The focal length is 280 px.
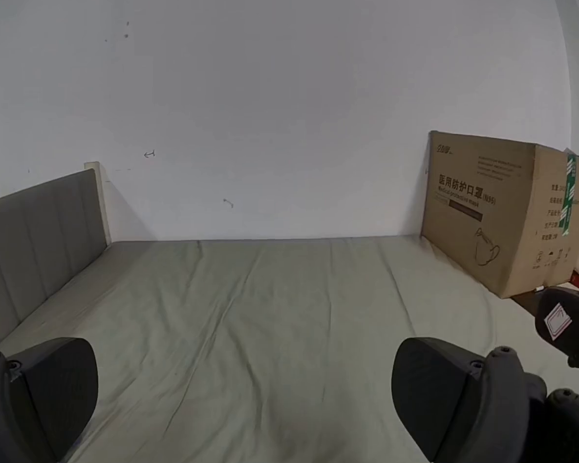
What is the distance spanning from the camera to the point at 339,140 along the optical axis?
1.11m

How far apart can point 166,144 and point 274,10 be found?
2.381 ft

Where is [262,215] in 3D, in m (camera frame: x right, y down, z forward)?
(-0.116, -0.068, 1.184)

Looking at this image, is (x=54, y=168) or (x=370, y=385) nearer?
(x=370, y=385)

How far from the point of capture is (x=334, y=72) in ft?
3.32

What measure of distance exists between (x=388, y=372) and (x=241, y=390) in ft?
0.99

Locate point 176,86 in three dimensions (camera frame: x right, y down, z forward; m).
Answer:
(-0.443, -0.589, 0.951)

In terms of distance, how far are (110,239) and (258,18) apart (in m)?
1.19

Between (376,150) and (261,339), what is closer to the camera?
(261,339)

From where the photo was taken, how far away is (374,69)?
3.351ft

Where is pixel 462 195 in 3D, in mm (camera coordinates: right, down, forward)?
(694, -130, 975)

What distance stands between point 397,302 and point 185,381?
598 mm

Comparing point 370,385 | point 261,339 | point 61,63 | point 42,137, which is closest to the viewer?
point 370,385

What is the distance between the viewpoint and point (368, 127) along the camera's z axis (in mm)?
1107

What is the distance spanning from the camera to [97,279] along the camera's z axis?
792 millimetres

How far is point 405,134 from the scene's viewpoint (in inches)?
44.66

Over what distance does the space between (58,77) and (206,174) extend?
87.9 centimetres

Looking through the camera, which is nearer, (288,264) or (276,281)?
(276,281)

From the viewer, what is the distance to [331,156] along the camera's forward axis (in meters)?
1.13

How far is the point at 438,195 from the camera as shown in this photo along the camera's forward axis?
1.15 meters

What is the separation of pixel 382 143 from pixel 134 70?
1.11 metres

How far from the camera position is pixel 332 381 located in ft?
1.67

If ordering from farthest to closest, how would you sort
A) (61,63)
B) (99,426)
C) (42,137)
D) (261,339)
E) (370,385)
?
(42,137)
(61,63)
(261,339)
(370,385)
(99,426)
